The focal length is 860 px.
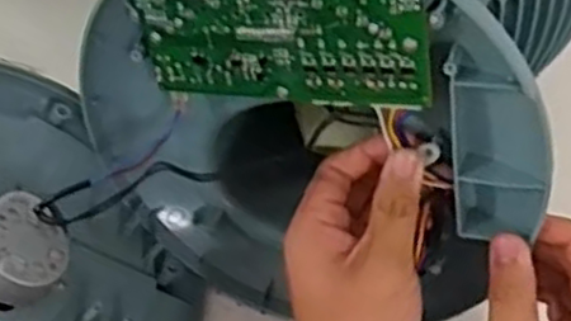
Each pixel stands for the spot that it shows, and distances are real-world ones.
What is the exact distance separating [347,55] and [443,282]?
14.0 cm

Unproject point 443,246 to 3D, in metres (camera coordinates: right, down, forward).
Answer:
(0.084, 0.046, 0.464)

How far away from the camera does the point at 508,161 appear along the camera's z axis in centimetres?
42.3

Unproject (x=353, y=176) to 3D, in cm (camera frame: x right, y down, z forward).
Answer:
(3.5, 0.9, 44.7)

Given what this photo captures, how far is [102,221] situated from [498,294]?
229mm

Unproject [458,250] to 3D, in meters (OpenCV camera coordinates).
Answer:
(0.091, 0.048, 0.462)

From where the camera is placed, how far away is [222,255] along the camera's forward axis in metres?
0.53

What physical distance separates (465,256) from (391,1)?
153 mm

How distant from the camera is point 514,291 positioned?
1.370ft

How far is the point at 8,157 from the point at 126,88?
0.314ft

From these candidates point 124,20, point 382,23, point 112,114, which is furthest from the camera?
point 112,114

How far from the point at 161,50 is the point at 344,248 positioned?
0.14 metres

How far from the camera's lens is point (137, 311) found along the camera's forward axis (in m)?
0.49

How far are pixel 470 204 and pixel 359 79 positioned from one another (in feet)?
0.33

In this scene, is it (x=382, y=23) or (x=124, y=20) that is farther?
(x=124, y=20)

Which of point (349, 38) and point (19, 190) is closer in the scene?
point (349, 38)

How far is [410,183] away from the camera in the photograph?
0.43m

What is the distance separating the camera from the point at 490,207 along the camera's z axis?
0.45 metres

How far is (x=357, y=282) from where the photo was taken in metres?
0.41

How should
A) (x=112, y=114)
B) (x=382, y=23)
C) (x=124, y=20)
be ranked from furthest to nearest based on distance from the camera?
(x=112, y=114), (x=124, y=20), (x=382, y=23)

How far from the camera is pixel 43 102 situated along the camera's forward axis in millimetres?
546

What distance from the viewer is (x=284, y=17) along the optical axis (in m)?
0.40
